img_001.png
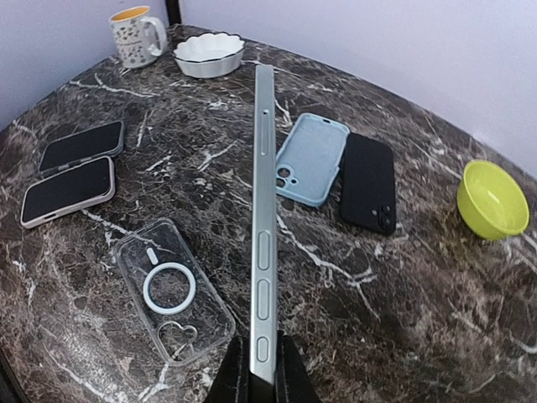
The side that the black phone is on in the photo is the right.
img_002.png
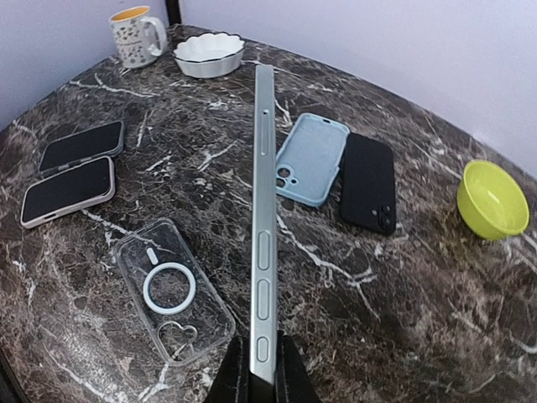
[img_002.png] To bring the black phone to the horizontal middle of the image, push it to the left.
